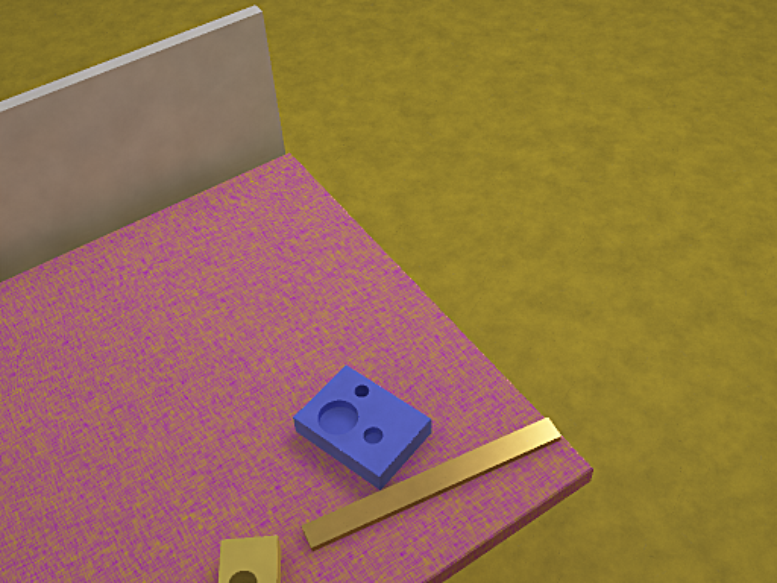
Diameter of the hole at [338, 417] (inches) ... 1.8in
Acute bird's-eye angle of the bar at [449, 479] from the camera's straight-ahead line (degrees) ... 68 deg
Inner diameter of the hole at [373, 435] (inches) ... 0.8in
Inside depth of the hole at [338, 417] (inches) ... 0.5in
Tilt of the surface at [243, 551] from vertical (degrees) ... 90 deg
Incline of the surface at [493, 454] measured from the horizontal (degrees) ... 1 deg
